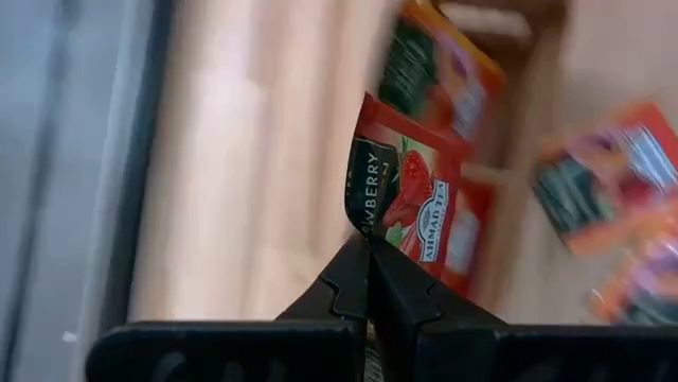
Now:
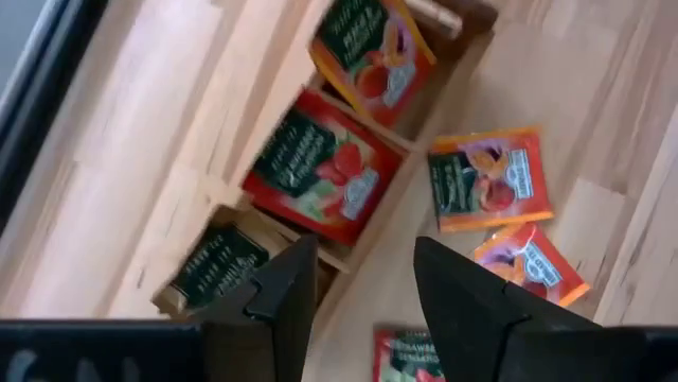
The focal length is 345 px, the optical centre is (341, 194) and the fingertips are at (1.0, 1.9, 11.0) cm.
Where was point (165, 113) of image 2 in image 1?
[236, 203]
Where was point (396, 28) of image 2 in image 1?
[448, 51]
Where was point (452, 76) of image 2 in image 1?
[528, 81]
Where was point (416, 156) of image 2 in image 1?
[517, 184]
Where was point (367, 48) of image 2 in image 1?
[423, 82]
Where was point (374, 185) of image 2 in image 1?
[474, 231]
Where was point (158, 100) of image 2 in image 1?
[225, 192]
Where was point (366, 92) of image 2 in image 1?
[433, 127]
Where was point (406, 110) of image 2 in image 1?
[485, 135]
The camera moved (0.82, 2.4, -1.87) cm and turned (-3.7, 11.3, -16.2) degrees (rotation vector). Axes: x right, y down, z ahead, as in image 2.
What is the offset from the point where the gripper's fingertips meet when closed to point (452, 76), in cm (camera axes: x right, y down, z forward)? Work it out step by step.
Match in image 1: (528, 81)
Lens distortion: small
Without the rotation = (528, 81) rotated by (3.7, -11.3, 16.2) degrees = (475, 111)
Shift in y = 111 - 76 = 35 px
Pixels from centre = 111 - 194 = -83 px
Depth = (focal length × move down - pixels from centre × move ahead) / shift = (345 × 2.4 - (-83) × (-1.87)) / 35 = (828 - 155.21) / 35 = 672.79 / 35 = 19.2 cm
Right of the camera = (x - centre x) × depth / focal length = (452 - 341) × 19.2 / 345 = 6.2 cm
Down from the camera = (y - centre y) × depth / focal length = (76 - 194) × 19.2 / 345 = -6.6 cm
From the fingertips = (right, down, depth) - fingertips = (6.2, -6.6, 19.2) - (1.0, 1.9, 11.0) = (5.2, -8.5, 8.2) cm
If I closed now, would that point be between the fingertips? no
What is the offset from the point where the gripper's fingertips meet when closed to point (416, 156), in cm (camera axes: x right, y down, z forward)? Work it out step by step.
Match in image 1: (517, 184)
Lens distortion: small
Without the rotation = (517, 184) rotated by (3.7, -11.3, 16.2) degrees = (438, 200)
Shift in y = 200 - 156 = 44 px
Pixels from centre = 200 - 194 = 6 px
Depth = (focal length × move down - pixels from centre × move ahead) / shift = (345 × 2.4 - 6 × (-1.87)) / 44 = (828 - (-11.22)) / 44 = 839.22 / 44 = 19.1 cm
Right of the camera = (x - centre x) × depth / focal length = (416 - 341) × 19.1 / 345 = 4.2 cm
Down from the camera = (y - centre y) × depth / focal length = (156 - 194) × 19.1 / 345 = -2.1 cm
From the fingertips = (right, down, depth) - fingertips = (4.2, -2.1, 19.1) - (1.0, 1.9, 11.0) = (3.2, -4.0, 8.1) cm
If I closed now, would that point be between the fingertips? no
